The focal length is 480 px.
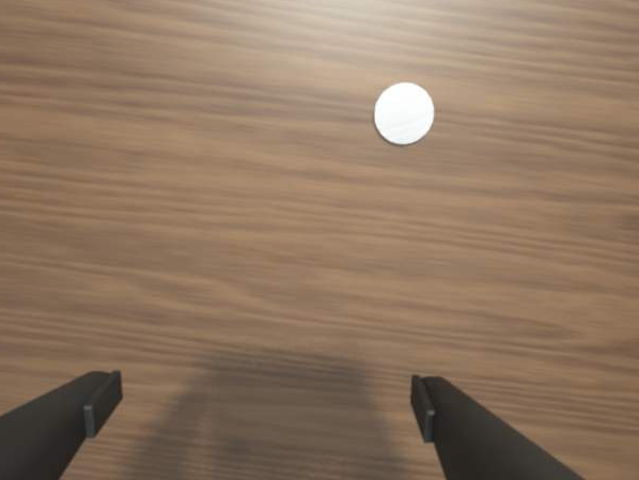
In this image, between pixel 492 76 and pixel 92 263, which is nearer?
pixel 492 76

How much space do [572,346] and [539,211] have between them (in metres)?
0.069

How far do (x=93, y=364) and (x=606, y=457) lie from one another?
0.848ft

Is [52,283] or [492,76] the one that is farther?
[52,283]

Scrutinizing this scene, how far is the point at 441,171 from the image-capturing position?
210 mm

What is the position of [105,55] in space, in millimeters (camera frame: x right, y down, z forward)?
(-88, -76, 199)

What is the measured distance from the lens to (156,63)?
200 mm

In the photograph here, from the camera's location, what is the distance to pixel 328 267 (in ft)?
0.725

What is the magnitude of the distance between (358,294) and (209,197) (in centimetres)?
8.0

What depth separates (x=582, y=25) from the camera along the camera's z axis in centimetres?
19.6

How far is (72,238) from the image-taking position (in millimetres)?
218

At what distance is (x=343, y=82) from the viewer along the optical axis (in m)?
0.201

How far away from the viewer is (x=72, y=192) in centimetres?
21.3

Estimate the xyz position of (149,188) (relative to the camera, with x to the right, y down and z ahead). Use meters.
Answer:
(-0.075, -0.023, 0.213)

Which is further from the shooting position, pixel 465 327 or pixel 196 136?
pixel 465 327

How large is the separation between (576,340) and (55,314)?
0.246m

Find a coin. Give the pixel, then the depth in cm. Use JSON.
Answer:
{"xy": [404, 113], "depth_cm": 20.2}

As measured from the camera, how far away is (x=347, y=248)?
219 millimetres
